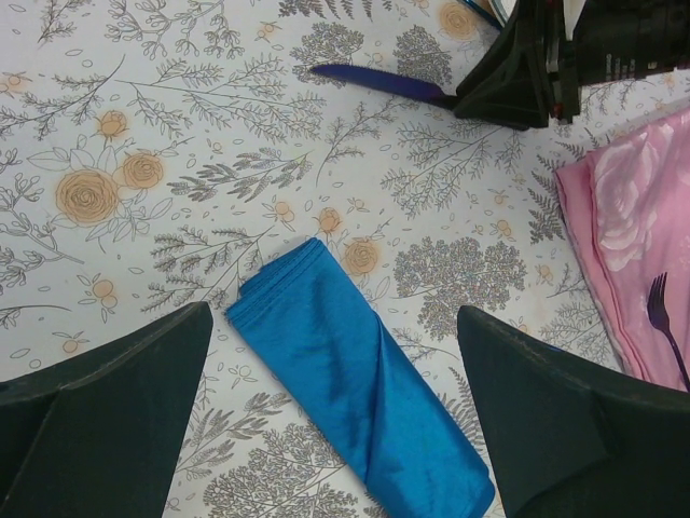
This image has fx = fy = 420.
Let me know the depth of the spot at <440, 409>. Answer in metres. about 0.331 m
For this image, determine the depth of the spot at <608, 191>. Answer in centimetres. about 39.4 cm
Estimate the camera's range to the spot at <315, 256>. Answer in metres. about 0.312 m
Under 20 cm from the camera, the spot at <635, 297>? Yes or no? no
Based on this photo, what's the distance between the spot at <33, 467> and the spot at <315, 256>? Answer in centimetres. about 25.3 cm
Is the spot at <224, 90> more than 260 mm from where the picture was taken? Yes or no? yes
